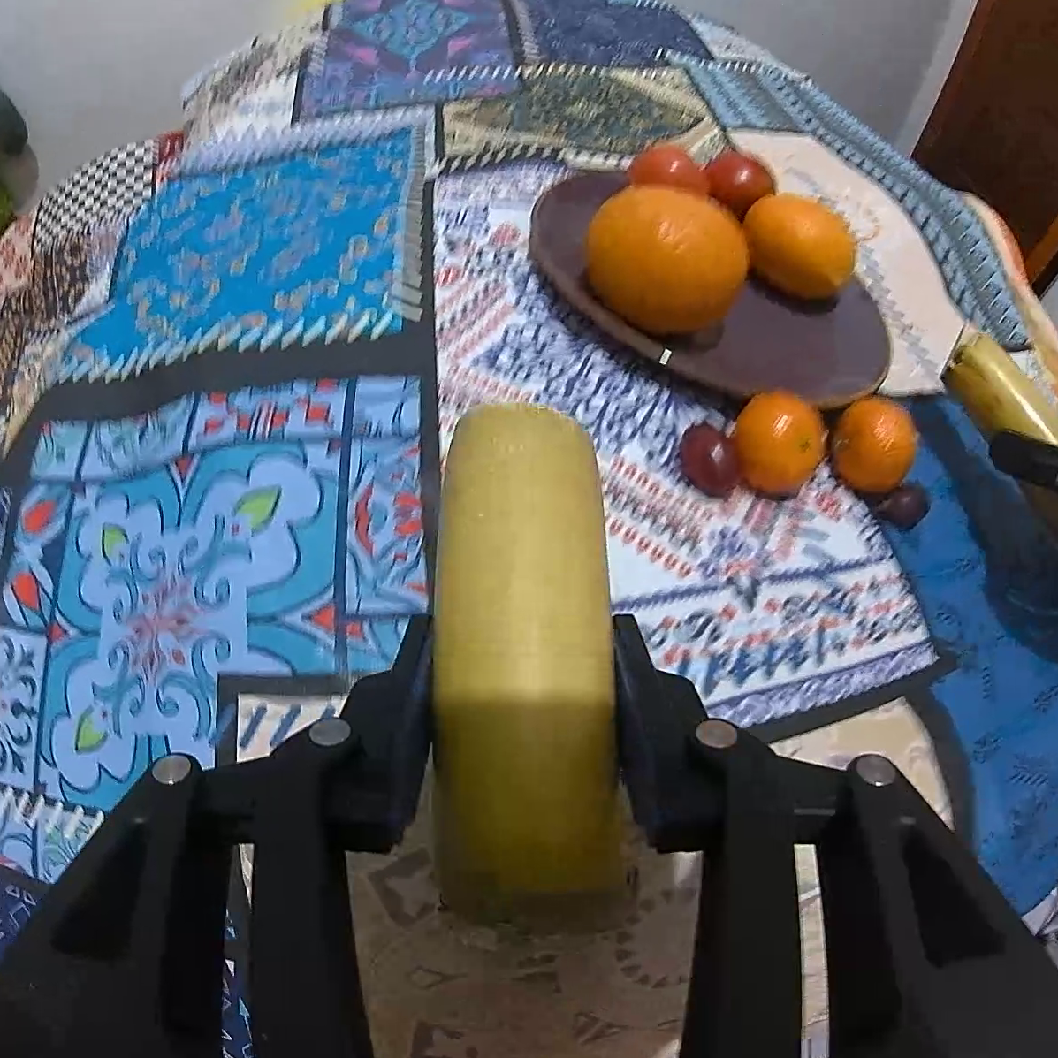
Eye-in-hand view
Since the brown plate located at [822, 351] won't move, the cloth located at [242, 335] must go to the right in the image to meet it.
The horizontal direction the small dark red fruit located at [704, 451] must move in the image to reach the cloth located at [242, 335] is left.
